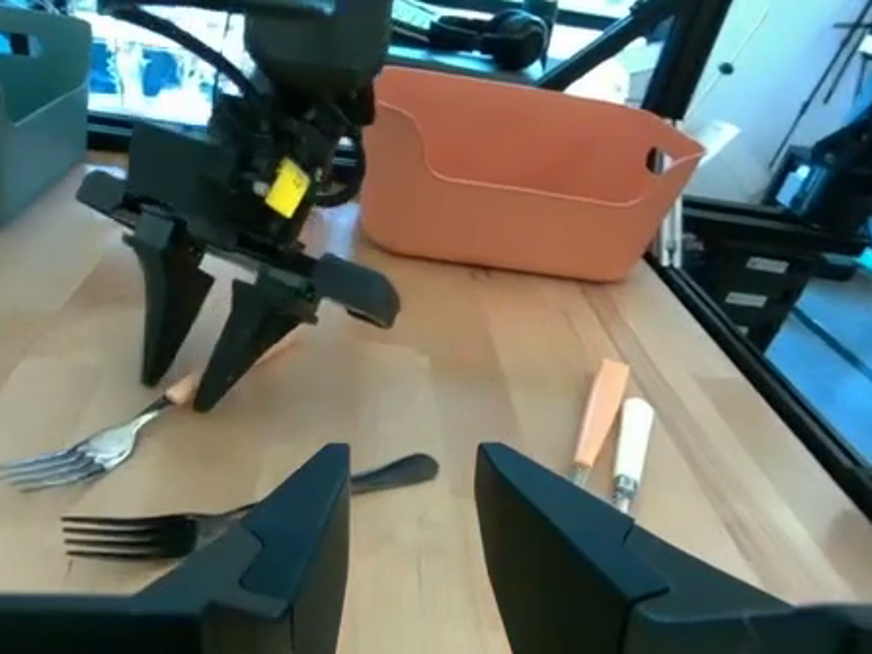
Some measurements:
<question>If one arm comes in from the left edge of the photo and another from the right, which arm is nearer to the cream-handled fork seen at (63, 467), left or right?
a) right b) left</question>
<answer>b</answer>
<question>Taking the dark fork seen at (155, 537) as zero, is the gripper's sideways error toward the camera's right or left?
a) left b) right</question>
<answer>b</answer>
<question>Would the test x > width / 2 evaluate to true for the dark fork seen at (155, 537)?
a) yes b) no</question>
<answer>b</answer>
